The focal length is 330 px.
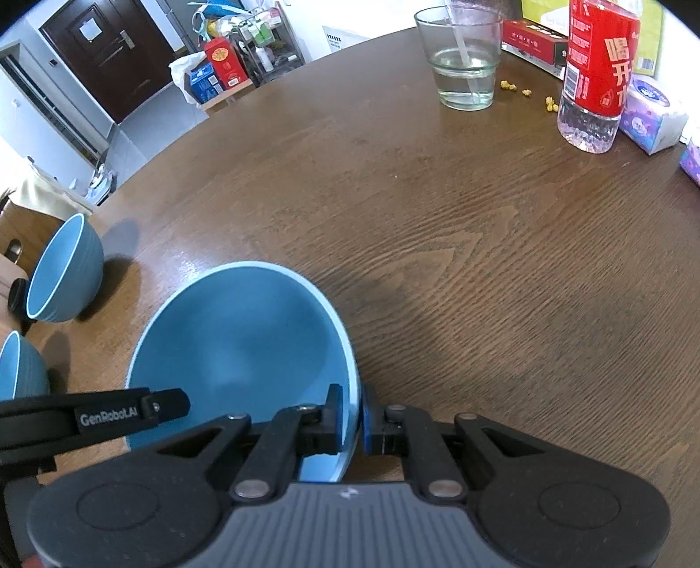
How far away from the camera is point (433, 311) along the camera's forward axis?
209mm

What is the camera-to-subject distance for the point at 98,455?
22.2 cm

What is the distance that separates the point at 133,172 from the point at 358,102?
2.653m

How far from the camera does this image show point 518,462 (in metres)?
0.056

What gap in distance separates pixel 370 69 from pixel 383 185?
0.252 meters

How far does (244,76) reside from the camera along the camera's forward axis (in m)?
1.398

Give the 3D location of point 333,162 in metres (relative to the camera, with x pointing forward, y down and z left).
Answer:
(0.304, -0.119, 0.016)

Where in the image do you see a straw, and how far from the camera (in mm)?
[463, 58], 247 mm

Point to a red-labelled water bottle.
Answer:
(599, 72)

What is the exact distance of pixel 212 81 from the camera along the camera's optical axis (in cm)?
138.1

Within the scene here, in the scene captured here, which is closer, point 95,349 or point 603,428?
point 603,428

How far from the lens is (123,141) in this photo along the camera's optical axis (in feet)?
9.087

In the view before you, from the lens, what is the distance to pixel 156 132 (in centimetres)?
246.5

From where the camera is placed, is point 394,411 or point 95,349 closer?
point 394,411

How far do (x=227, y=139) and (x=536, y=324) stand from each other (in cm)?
41.8

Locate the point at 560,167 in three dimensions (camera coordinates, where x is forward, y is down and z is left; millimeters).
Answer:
(238, -110, -187)

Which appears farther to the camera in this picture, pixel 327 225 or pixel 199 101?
pixel 199 101

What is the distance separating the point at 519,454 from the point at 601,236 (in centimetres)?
22.0

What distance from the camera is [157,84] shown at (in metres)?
3.159
